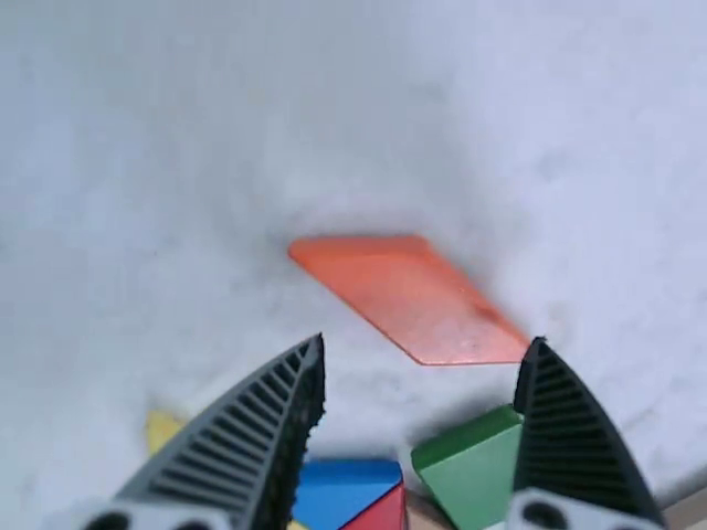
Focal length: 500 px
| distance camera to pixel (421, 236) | 0.13 meters |
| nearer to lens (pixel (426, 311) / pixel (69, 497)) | pixel (426, 311) |
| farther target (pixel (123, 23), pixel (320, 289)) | pixel (320, 289) |
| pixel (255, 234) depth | 0.13 meters |
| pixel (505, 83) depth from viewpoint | 0.12 meters |
